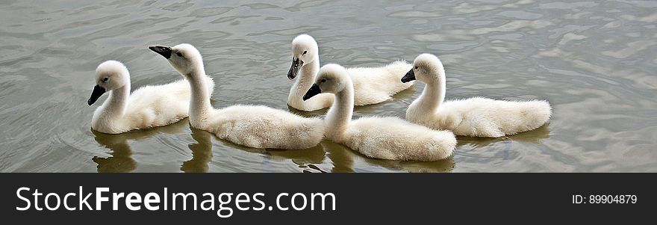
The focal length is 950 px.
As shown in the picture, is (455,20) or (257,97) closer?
(257,97)

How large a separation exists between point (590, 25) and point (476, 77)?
76.2 inches

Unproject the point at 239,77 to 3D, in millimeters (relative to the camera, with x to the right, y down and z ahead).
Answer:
(-863, -339, 9195)

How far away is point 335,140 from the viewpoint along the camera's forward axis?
750cm

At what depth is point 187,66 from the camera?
769 centimetres

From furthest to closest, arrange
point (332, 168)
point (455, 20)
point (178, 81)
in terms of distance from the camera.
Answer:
point (455, 20)
point (178, 81)
point (332, 168)

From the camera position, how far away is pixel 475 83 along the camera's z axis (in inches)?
351

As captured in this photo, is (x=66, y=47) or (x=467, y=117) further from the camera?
(x=66, y=47)

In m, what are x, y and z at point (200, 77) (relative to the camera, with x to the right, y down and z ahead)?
(-1.04, -0.28, 7.72)

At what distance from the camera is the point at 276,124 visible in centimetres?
738

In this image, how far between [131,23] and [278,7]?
172 centimetres

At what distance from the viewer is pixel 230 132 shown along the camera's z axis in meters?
7.58

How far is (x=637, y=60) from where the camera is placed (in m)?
9.27

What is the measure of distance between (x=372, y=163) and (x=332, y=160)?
1.12ft

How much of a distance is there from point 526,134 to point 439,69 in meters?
0.88

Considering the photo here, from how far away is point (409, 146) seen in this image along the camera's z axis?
7.05 metres

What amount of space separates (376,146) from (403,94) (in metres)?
1.66

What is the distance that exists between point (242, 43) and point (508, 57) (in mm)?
2782

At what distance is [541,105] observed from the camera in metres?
7.70

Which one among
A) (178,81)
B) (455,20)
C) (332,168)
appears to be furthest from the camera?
(455,20)

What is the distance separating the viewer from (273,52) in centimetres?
983

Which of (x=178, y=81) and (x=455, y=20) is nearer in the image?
(x=178, y=81)

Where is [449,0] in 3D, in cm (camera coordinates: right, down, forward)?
(143, -133, 1126)
